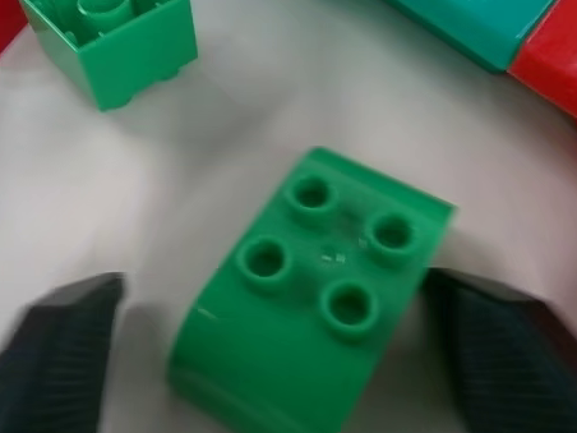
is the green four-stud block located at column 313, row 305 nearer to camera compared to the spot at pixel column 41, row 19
yes

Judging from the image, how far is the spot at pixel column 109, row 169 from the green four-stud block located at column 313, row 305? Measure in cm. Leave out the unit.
6.5

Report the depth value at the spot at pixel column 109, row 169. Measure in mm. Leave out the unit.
118

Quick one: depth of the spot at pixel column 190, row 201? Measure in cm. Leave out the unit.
11.3

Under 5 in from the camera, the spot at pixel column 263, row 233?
yes

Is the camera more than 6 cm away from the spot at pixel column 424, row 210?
yes

